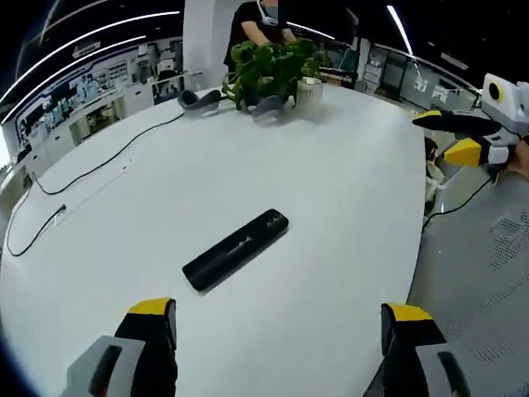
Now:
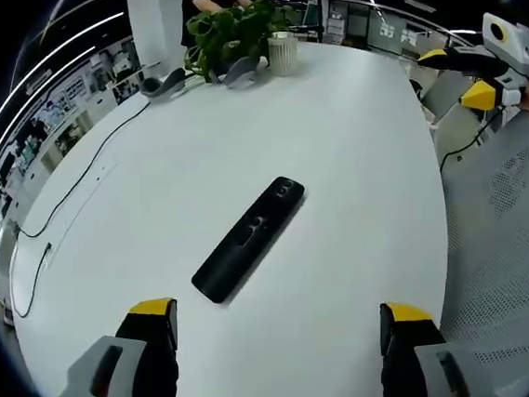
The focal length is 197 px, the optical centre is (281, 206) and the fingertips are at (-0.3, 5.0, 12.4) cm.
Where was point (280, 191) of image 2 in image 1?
[268, 220]
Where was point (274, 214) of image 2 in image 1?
[259, 236]
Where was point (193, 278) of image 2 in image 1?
[184, 267]
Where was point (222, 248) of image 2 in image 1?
[213, 251]
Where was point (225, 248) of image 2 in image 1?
[215, 251]
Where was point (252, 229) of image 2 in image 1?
[239, 243]
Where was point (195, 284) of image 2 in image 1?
[185, 272]
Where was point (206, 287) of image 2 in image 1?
[193, 276]
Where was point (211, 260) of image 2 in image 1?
[202, 257]
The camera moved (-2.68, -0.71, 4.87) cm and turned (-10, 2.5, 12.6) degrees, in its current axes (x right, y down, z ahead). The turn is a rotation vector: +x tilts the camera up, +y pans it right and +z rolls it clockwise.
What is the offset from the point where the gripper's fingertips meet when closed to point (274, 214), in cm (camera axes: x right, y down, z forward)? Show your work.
Match in image 1: (259, 236)
Lens distortion: small
With the camera's turn undone = (259, 236) rotated by (10, -2.5, -12.6) degrees = (254, 207)
Parallax in x = 254 - 274 = -20 px
Pixels from centre = 254 - 281 = -27 px
Depth = (focal length · move right - pixels from centre · move ahead) / parallax = (197 · (-2.68) - (-27) · 4.87) / (-20) = (-527.96 - (-131.49)) / (-20) = -396.47 / (-20) = 19.8 cm
Right of the camera = (x - centre x) · depth / focal length = (274 - 281) · 19.8 / 197 = -0.7 cm
Down from the camera = (y - centre y) · depth / focal length = (214 - 206) · 19.8 / 197 = 0.8 cm
Offset = (right, down, depth) - fingertips = (-0.7, 0.8, 19.8) - (-0.3, 5.0, 12.4) = (-0.4, -4.2, 7.4) cm
Would the fingertips close on that exact spot? no
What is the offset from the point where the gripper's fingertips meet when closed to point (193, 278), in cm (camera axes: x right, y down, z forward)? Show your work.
Match in image 1: (184, 267)
Lens distortion: too large to triangulate
Depth by eye ≈ 16.0 cm
Right of the camera ≈ -8.1 cm
Down from the camera ≈ 6.6 cm
Offset = (right, down, depth) - fingertips = (-8.1, 6.6, 16.0) - (-0.3, 5.0, 12.4) = (-7.8, 1.6, 3.6) cm
Would the fingertips close on that exact spot? no
